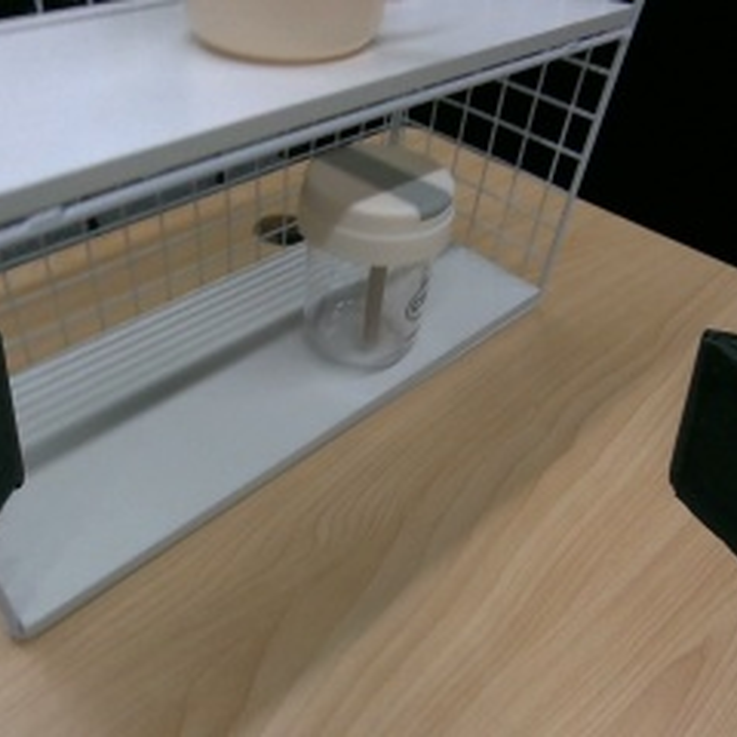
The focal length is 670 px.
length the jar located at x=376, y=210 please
approximately 12.5 centimetres

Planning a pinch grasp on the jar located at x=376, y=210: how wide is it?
approximately 6.6 centimetres

